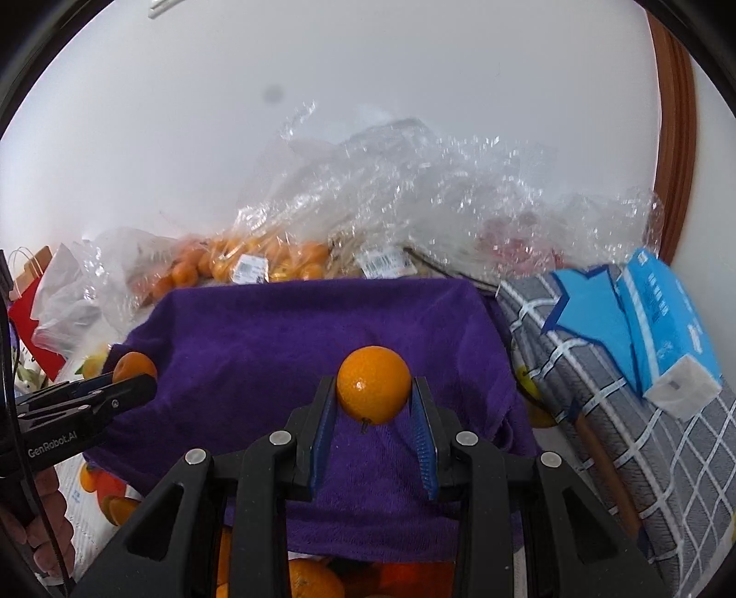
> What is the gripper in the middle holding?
An orange fruit
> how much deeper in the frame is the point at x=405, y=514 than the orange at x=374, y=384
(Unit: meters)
0.022 m
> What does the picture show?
A black gripper holds an orange fruit over a purple cloth, with a second gripper at the left, bags of fruit and clear plastic behind, and a white wall in the background.
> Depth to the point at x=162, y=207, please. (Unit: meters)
0.369 m
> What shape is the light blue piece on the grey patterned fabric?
It looks like a star with pointed corners.
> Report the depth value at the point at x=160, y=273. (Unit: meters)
0.297 m
